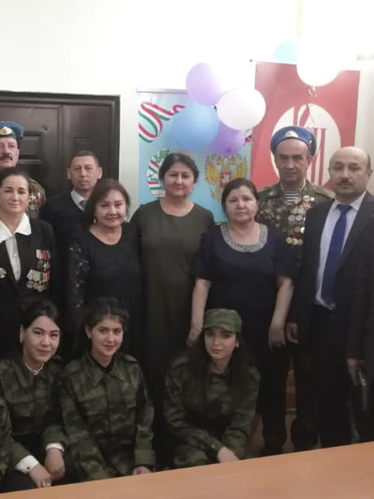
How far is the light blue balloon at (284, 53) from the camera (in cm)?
372.3
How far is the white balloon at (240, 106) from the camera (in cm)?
336.3
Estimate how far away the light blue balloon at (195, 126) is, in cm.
351.2
